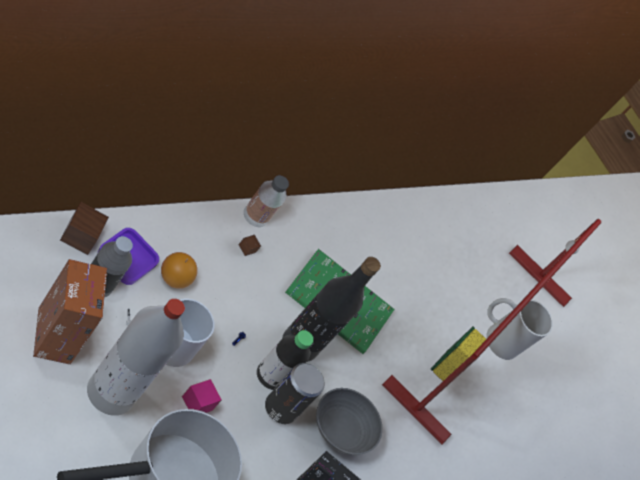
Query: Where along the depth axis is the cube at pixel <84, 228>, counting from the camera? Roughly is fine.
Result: 2.9 m.
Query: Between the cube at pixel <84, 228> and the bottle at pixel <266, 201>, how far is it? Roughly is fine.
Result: 0.4 m.
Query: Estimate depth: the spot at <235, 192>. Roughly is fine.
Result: 3.7 m.
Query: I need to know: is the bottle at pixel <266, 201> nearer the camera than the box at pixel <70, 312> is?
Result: No.
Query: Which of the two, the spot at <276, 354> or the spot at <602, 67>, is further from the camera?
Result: The spot at <602, 67>.
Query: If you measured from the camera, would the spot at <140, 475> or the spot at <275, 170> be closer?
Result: The spot at <140, 475>.
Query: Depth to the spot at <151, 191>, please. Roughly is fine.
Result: 3.5 m.
